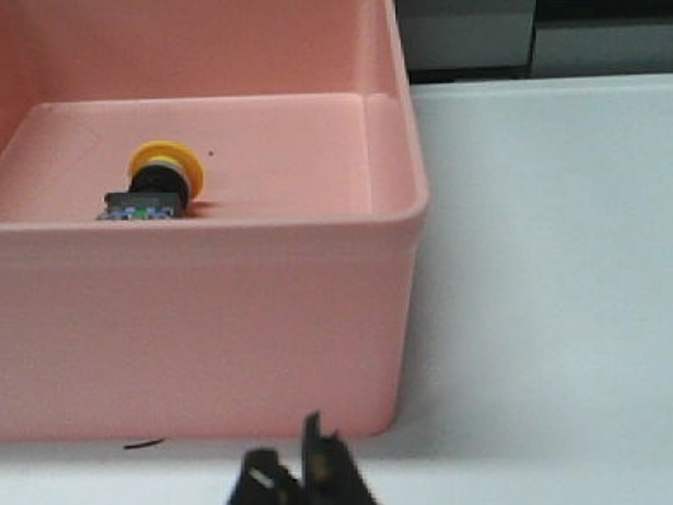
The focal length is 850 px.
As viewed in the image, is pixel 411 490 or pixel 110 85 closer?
pixel 411 490

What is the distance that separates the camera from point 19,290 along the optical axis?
26.8 centimetres

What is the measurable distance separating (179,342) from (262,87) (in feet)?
1.001

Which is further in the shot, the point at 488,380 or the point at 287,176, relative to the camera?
the point at 287,176

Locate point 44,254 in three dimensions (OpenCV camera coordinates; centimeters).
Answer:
(-9.0, 0.0, 25.8)

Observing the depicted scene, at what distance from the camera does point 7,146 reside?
511 millimetres

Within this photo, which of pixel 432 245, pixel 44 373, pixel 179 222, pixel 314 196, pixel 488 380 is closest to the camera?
pixel 179 222

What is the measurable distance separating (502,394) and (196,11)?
31.6cm

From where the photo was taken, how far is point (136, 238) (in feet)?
0.836

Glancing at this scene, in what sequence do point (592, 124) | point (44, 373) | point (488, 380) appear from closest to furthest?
point (44, 373) < point (488, 380) < point (592, 124)

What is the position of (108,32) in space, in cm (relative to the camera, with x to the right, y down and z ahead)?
(-14.3, -13.8, 53.3)

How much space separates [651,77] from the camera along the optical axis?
57.1 cm

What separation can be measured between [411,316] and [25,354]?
0.544 ft

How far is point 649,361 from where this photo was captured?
35.0 cm

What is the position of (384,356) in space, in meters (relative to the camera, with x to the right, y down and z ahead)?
(0.016, 0.035, 0.289)

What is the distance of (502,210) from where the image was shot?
0.447 metres

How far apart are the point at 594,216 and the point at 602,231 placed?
1.5 centimetres

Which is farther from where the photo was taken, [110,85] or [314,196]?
[110,85]

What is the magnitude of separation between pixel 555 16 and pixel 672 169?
0.146 meters

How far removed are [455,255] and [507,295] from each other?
0.037 m

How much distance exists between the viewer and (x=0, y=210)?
45.1cm

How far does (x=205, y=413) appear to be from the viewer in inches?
12.07

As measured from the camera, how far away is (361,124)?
20.66 inches
